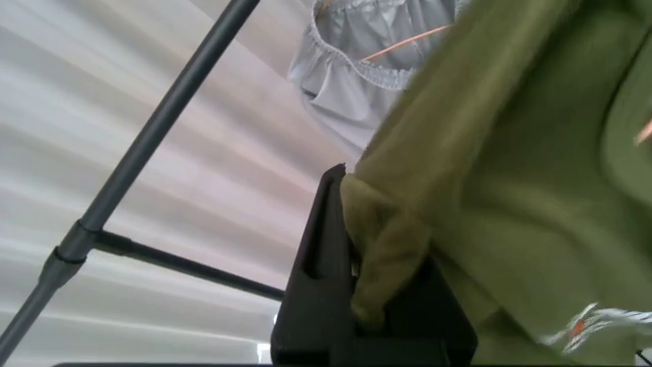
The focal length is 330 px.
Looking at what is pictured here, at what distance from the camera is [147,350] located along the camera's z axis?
3.963 feet

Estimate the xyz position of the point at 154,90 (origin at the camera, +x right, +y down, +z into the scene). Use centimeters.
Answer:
(-43.7, -24.7, 85.5)

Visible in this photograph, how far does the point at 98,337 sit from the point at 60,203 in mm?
508

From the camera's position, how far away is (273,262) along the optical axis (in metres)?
1.374

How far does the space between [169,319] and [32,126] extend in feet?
2.613

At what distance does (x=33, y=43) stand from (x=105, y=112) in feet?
0.621

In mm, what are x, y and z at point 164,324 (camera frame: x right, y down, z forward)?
(-587, 521, 1221)

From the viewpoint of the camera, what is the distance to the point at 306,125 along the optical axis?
1169 mm

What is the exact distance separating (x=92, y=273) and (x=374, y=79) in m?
1.031

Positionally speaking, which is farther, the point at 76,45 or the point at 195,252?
the point at 195,252

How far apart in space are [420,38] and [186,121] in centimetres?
72.4

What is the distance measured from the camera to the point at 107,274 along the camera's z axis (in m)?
1.037

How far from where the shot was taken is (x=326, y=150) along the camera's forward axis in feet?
4.156

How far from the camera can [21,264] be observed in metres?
0.881

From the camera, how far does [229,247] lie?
1236 mm

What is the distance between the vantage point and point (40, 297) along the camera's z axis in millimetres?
408

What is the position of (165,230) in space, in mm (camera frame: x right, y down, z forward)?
(-511, 150, 1073)

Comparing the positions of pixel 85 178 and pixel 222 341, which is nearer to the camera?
pixel 85 178

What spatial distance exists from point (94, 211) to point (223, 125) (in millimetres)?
691

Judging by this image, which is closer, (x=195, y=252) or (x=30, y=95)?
(x=30, y=95)

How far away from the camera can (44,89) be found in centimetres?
75.3
